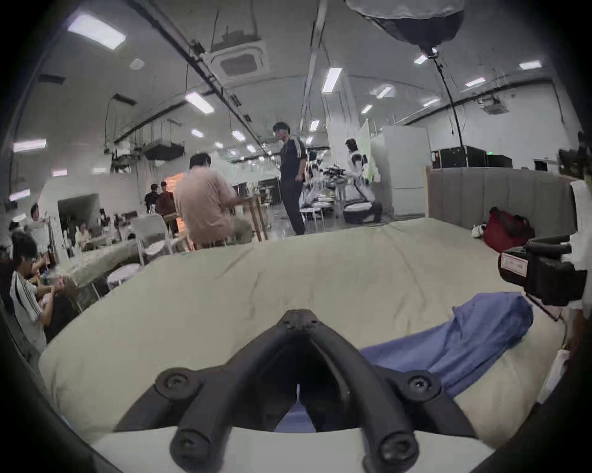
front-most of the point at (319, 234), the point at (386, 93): The point at (319, 234).
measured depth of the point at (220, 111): 539.2 cm.
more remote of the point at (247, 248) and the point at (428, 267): The point at (247, 248).
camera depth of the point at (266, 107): 618.3 cm.
